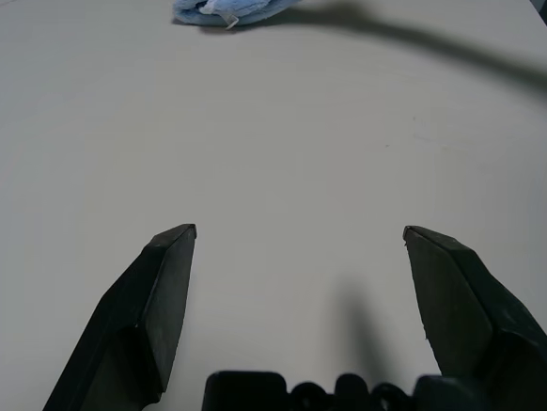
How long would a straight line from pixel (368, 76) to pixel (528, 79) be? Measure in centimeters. 15.7
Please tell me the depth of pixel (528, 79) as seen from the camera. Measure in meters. 0.353
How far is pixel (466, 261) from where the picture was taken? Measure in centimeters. 9.3
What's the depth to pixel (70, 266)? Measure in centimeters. 17.1
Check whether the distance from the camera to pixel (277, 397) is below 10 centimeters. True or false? true
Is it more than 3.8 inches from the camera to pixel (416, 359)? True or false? true
